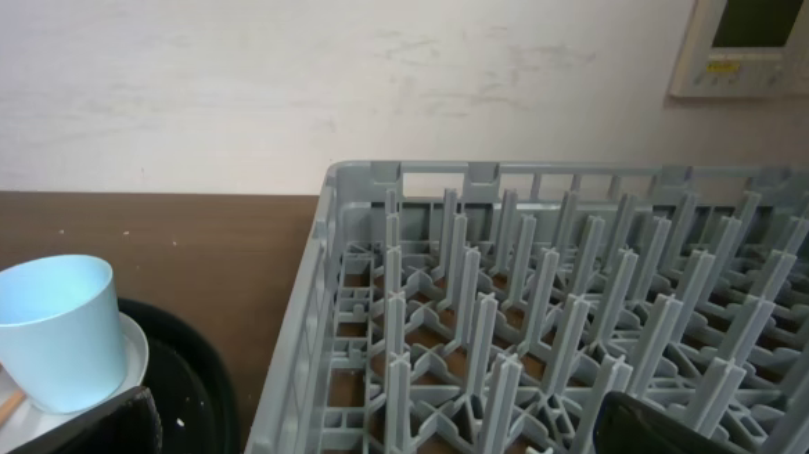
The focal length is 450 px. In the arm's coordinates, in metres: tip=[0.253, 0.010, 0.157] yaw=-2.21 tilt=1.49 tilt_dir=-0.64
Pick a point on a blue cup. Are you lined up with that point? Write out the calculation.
Blue cup: at (67, 288)
Where the gripper would land if lowered vertically: below the picture
Gap right in the picture ≈ -0.209 m
Gap up in the picture ≈ 0.185 m
Picture right, in the arm's axes = (cos(yaw), sin(yaw)) = (cos(-2.21), sin(-2.21)) = (-0.597, -0.803)
Picture up, in the arm's axes = (-sin(yaw), cos(yaw)) = (0.803, -0.597)
Move = gap right · picture right + gap up · picture up = -0.209 · (-0.597, -0.803) + 0.185 · (0.803, -0.597) = (0.273, 0.057) m
New position = tip + move = (0.253, 0.010) + (0.273, 0.057) = (0.526, 0.067) m
Distance to move = √(0.273² + 0.057²) = 0.279 m
Lined up (within 0.02 m)? 0.279 ≥ 0.02, so no
